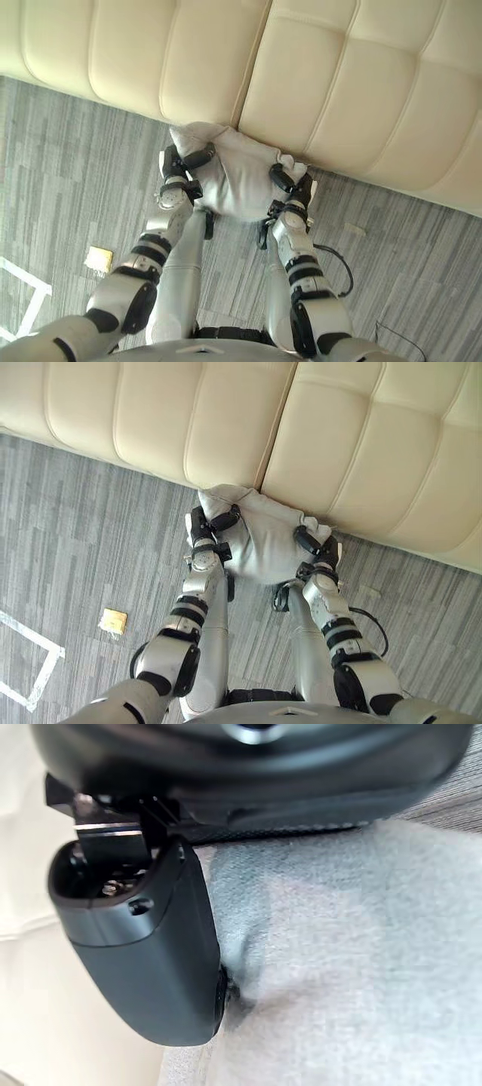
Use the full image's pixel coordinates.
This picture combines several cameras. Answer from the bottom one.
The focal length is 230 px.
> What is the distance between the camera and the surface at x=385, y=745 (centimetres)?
About 3.8 centimetres.
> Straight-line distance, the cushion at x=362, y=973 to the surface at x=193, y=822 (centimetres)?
About 6.8 centimetres.
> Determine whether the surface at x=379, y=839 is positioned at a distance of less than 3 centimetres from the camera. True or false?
False.
